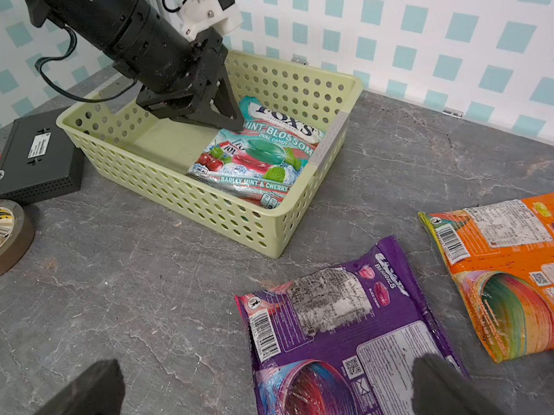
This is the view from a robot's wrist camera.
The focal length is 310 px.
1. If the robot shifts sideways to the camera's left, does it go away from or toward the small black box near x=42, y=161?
toward
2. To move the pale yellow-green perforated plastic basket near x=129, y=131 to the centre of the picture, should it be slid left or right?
right
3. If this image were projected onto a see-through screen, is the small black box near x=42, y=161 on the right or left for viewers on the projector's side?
left
